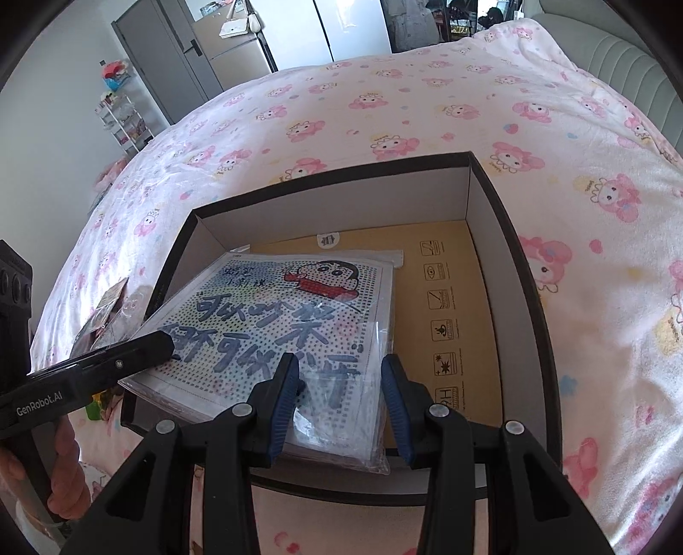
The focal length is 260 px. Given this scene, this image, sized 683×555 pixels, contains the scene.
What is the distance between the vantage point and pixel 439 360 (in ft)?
0.633

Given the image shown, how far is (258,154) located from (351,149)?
193 millimetres

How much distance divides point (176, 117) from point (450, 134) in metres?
3.059

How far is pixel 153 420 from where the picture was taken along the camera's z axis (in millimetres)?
174

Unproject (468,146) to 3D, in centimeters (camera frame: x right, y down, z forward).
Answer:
(20.5, -23.0, 33.2)

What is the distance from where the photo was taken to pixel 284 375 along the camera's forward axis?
0.325 feet

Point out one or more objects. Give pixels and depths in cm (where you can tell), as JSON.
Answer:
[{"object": "plastic-wrapped cartoon bead kit", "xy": [281, 337], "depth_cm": 14.9}, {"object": "shelf rack", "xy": [123, 115]}, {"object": "dark open box", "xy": [526, 274], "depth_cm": 12.5}]

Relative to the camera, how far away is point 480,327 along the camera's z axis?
0.195m

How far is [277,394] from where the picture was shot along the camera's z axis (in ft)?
0.286

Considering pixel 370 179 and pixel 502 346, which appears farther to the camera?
pixel 370 179

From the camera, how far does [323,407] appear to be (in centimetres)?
11.3

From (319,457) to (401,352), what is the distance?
0.124 m

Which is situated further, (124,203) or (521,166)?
(124,203)

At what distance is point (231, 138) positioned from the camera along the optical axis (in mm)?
540

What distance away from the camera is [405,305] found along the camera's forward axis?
224mm

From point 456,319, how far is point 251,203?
22.4 centimetres

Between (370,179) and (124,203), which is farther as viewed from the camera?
(124,203)

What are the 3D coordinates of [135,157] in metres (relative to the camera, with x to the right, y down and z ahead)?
(-0.998, -0.664, 0.880)
